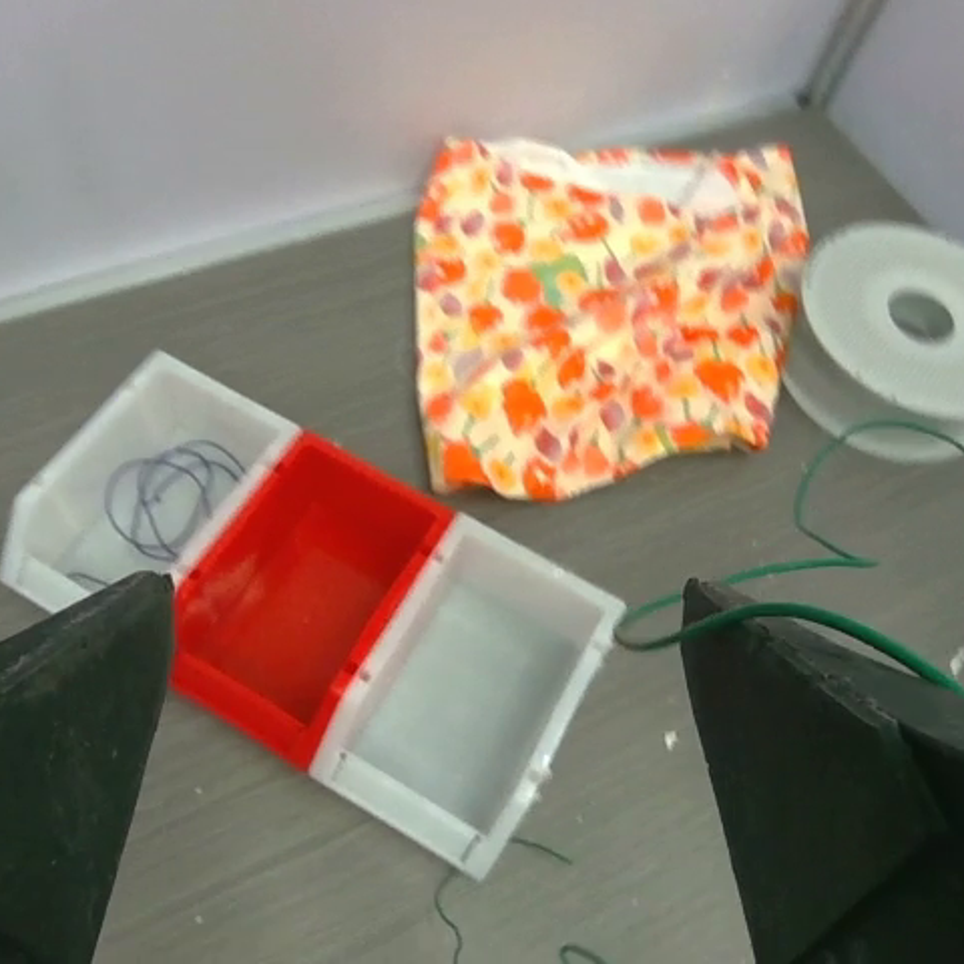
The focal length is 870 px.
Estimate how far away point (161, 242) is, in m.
0.753
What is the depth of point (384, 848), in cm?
53.9
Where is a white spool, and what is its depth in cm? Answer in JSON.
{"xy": [916, 350], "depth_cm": 68.2}
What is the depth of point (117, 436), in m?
0.601
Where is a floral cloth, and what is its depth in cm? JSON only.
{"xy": [607, 302], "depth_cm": 72.4}
